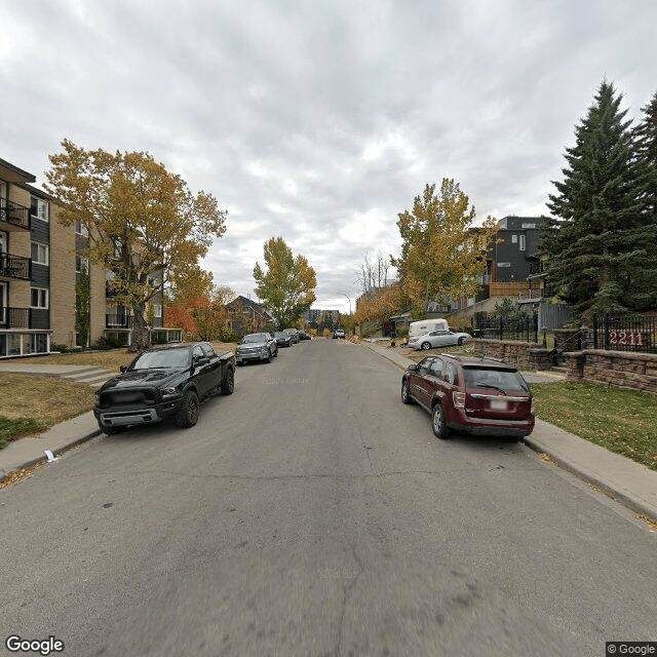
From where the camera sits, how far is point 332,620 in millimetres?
2469

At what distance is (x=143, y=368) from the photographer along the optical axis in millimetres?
8172

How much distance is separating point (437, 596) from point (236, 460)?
144 inches

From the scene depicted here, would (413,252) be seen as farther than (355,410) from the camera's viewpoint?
Yes

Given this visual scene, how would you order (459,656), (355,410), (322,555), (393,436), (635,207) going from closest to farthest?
(459,656)
(322,555)
(393,436)
(355,410)
(635,207)

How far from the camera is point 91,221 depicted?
65.6ft

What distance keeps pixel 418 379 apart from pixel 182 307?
99.6 ft

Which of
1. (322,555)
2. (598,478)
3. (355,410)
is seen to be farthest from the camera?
(355,410)

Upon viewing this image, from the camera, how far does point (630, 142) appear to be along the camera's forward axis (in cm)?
1994

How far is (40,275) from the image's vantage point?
78.6 ft

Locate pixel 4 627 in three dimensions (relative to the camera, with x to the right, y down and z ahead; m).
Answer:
(-2.30, 2.13, 2.48)

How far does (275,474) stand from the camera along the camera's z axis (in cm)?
497

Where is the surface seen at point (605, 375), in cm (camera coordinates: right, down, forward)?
(857, 145, 1082)

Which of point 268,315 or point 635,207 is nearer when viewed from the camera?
point 635,207

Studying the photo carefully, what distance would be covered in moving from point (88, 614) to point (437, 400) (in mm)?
5868

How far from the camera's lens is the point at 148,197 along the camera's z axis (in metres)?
19.7

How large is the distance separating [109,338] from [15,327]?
26.4ft

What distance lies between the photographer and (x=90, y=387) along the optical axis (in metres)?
11.1

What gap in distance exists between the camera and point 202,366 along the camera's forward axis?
28.7 feet

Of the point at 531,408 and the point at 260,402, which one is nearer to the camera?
the point at 531,408

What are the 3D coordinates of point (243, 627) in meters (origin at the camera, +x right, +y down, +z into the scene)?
(-0.58, 2.06, 2.41)

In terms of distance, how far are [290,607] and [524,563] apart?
2114mm

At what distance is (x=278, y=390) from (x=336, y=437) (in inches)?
201
